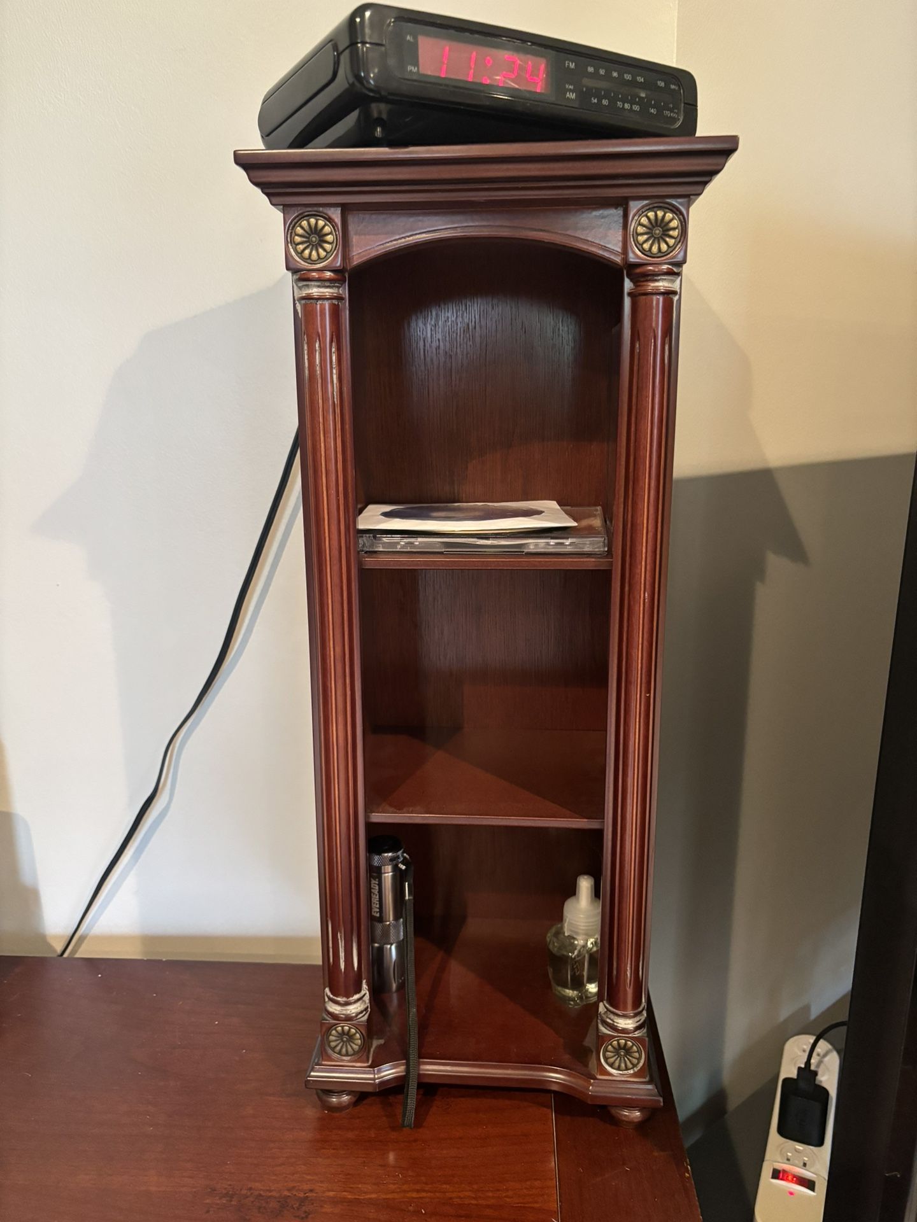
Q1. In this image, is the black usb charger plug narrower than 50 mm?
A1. yes

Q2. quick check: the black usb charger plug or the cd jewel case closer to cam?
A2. That would be the cd jewel case.

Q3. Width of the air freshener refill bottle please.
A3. It measures about 31 mm.

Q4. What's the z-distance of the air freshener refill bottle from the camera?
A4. 672 mm.

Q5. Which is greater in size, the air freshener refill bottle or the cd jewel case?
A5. my pick is the cd jewel case

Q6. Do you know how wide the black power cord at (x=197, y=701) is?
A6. About 5 mm across.

